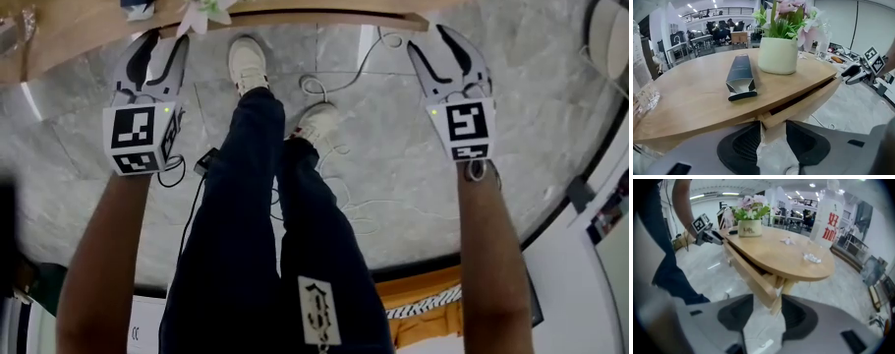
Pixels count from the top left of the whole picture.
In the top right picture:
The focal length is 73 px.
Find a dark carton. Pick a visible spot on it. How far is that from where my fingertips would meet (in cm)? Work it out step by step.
Where the fingertips would meet: pixel (777, 119), depth ≈ 11.0 cm
Dark carton: pixel (740, 76), depth ≈ 11.3 cm
Ahead = object depth - fingertip depth = 11.3 - 11.0 = 0.3 cm
Right of the fingertips ≈ -6.1 cm
Down from the fingertips ≈ -6.8 cm
Distance = √(ahead² + right² + down²) = √(0.3² + (-6.1)² + (-6.8)²) = 9.1 cm
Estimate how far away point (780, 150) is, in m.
0.38
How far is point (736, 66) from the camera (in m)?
0.15
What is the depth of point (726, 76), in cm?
15.5
